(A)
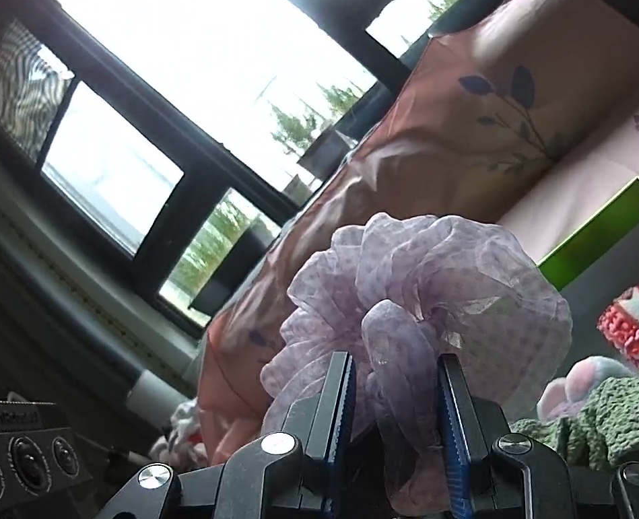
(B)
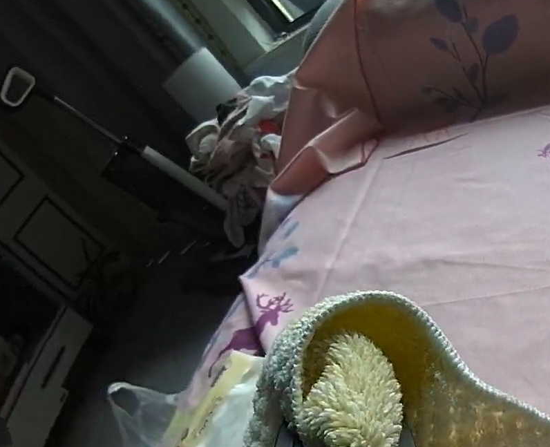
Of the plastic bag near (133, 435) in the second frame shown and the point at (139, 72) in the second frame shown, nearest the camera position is the plastic bag near (133, 435) in the second frame shown.
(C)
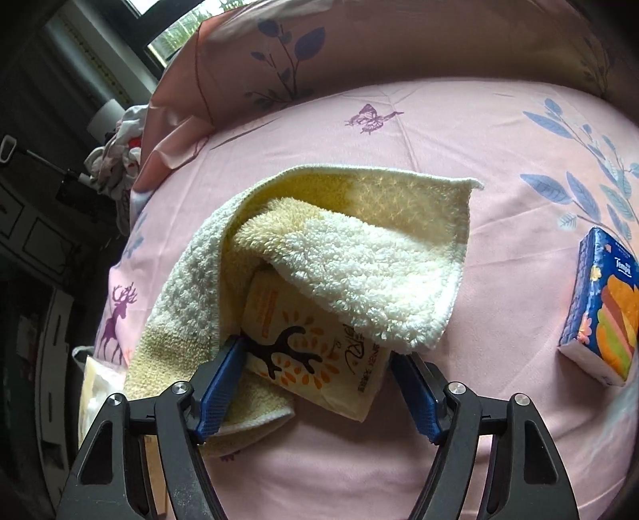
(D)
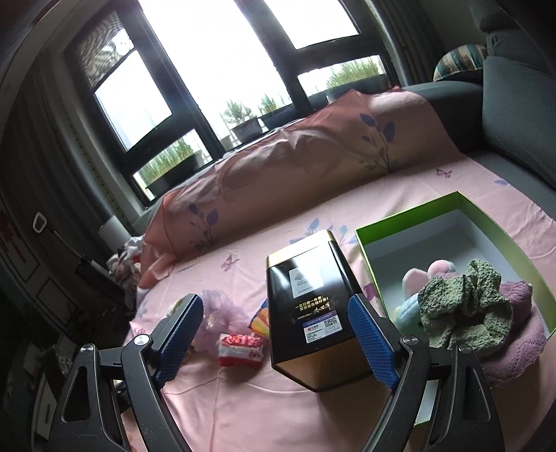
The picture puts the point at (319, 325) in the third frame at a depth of 3.8 inches.
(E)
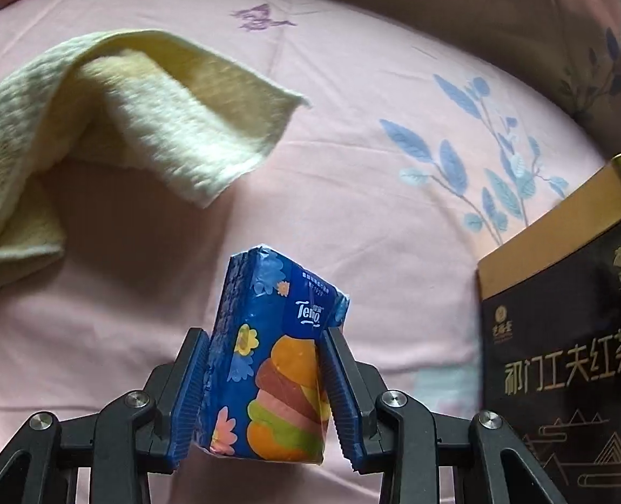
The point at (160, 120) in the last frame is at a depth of 4.5 inches.
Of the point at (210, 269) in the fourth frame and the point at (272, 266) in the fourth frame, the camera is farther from the point at (210, 269) in the fourth frame.
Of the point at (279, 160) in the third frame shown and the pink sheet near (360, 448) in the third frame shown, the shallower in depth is the pink sheet near (360, 448) in the third frame shown.
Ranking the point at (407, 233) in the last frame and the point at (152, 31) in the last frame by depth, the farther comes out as the point at (407, 233) in the last frame.
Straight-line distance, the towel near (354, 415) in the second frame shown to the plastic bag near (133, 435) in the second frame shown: 34.3 inches.
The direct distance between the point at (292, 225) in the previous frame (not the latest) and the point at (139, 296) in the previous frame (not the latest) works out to 22.3 inches.
